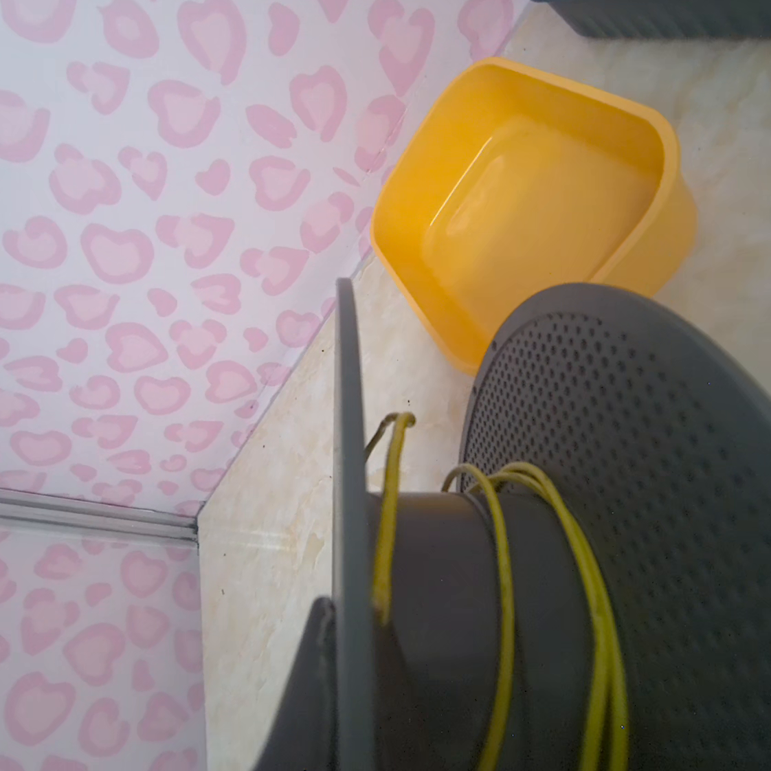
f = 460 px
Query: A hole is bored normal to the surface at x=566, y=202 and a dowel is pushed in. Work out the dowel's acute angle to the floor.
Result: 87 degrees
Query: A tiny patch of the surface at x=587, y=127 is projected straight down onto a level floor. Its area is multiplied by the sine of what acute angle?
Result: 7 degrees
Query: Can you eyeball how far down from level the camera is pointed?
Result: 38 degrees
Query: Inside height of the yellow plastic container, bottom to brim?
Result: 6 cm
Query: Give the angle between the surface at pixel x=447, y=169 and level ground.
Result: 75 degrees
